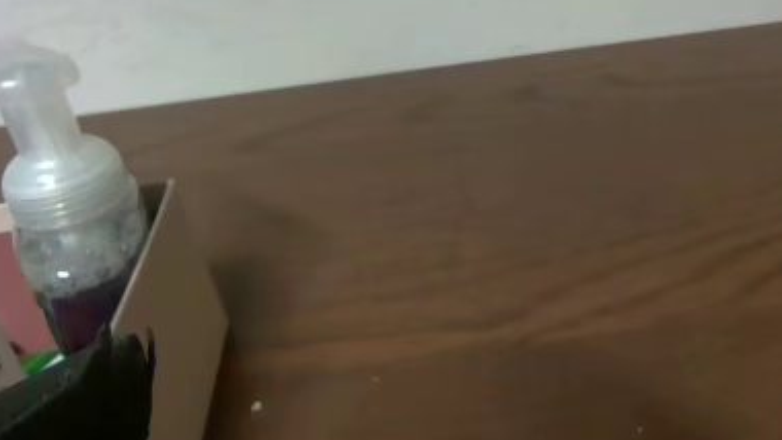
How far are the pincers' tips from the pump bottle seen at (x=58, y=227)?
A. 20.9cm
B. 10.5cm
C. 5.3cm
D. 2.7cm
A.
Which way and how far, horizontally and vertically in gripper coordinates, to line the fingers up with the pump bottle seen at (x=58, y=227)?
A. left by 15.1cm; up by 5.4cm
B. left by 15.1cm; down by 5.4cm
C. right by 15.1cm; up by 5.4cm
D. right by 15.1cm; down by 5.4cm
B.
